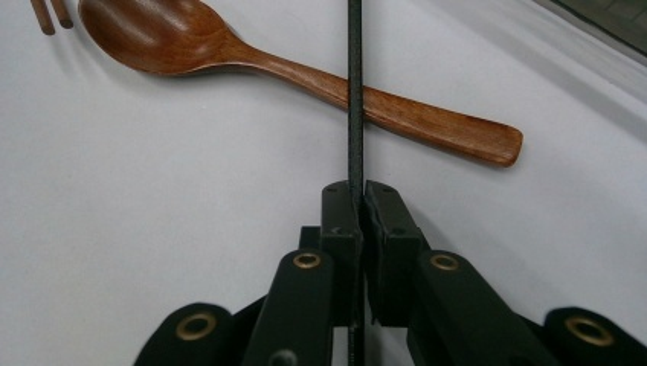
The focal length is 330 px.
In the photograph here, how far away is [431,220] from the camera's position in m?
0.111

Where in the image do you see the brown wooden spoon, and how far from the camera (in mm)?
[305, 78], 127 mm

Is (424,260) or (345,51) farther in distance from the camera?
(345,51)

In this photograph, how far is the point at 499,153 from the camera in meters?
0.112

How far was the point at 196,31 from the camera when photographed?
0.134 metres

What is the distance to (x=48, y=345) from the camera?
4.18 inches

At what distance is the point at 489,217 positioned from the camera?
109mm

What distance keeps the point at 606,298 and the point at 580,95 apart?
73 mm

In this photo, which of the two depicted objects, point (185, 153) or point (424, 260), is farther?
point (185, 153)

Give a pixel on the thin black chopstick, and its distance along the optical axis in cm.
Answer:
[354,92], 12.4 cm

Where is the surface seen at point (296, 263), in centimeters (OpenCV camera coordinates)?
(-0.5, 1.6, 6.7)

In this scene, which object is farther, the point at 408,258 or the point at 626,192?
the point at 626,192

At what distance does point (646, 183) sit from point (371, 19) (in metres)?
0.119

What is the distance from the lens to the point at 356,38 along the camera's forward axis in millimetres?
130

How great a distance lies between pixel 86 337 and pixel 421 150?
129 mm

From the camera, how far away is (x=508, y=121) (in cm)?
12.3

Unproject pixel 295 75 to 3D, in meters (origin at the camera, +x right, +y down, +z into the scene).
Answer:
(-0.011, -0.041, 0.128)

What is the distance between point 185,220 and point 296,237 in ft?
0.135

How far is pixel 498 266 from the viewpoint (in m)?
0.103
